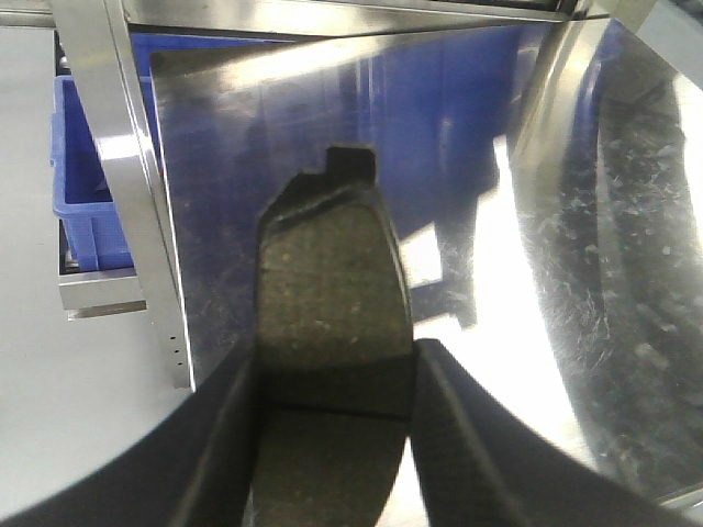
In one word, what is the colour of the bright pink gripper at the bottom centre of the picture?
Dark
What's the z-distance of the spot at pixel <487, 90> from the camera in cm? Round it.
60 centimetres
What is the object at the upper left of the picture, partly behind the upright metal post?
It is a blue plastic bin.
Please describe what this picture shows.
The picture shows a dark gripper above a shiny metal surface, with a metal frame and a blue plastic container at the upper left.
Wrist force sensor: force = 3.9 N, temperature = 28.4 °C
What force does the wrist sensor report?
3.9 N
